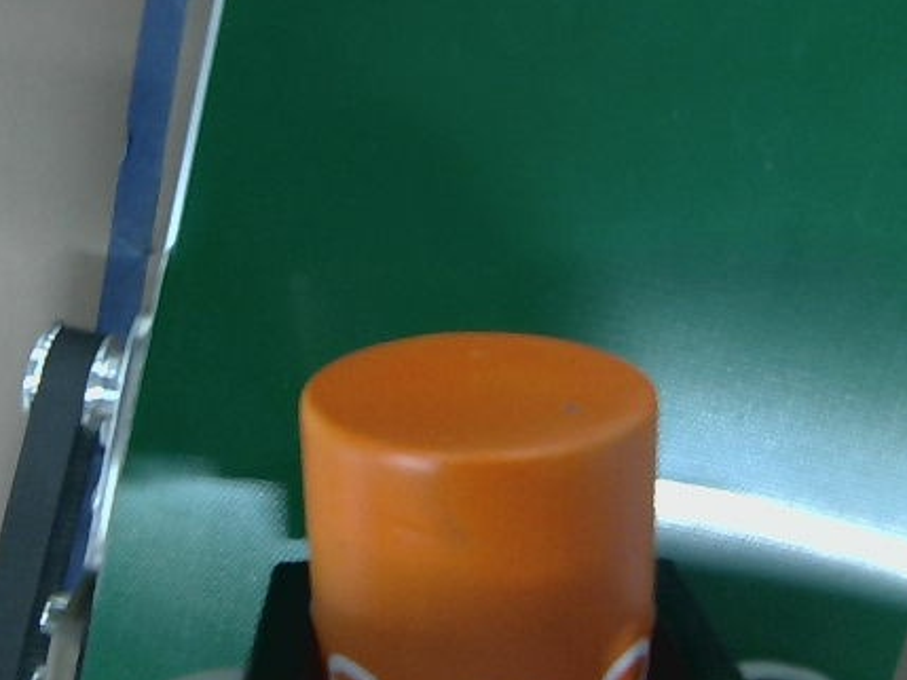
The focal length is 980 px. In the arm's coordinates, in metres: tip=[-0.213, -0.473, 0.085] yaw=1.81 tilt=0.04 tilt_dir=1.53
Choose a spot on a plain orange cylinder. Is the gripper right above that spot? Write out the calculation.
Plain orange cylinder: pixel (480, 463)
Going straight down, the gripper lands at: (470, 616)
Offset right in the picture ≈ -0.003 m
Offset up in the picture ≈ 0.040 m
Picture right, in the arm's axes = (cos(yaw), sin(yaw)) = (cos(1.81), sin(1.81)) = (-0.237, 0.972)
Picture up, in the arm's axes = (-sin(yaw), cos(yaw)) = (-0.972, -0.237)
Move = offset right × picture right + offset up × picture up = -0.003 × (-0.237, 0.972) + 0.040 × (-0.972, -0.237) = (-0.038, -0.012) m
New position = tip + move = (-0.213, -0.473) + (-0.038, -0.012) = (-0.251, -0.485) m
Length of the move = √((-0.038)² + (-0.012)²) = 0.040 m
Lined up (within 0.02 m)? 0.040 ≥ 0.02, so no
